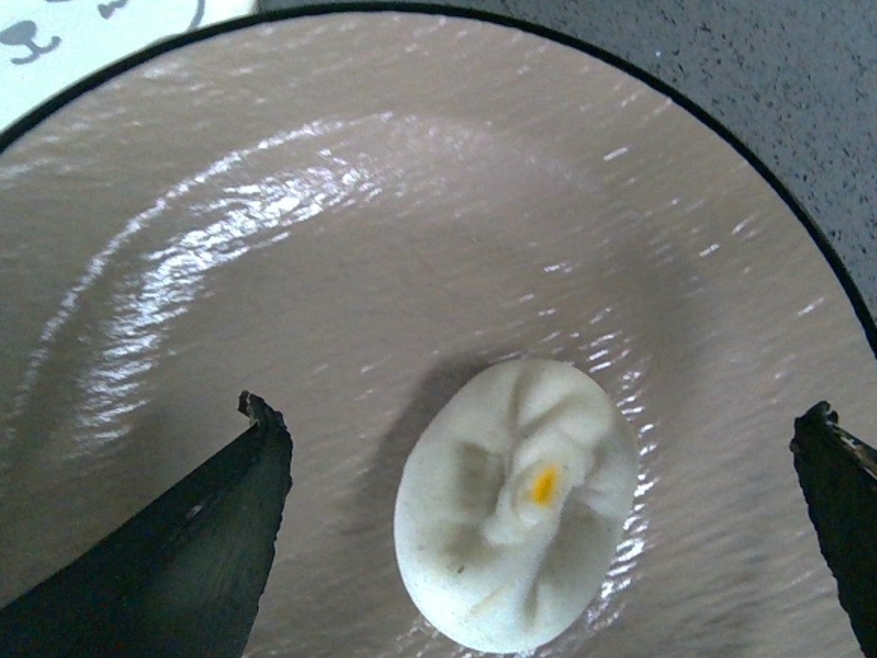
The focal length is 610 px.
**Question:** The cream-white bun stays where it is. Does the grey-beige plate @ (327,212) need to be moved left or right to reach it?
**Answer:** Right.

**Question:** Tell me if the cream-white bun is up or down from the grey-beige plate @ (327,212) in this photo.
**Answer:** Down.

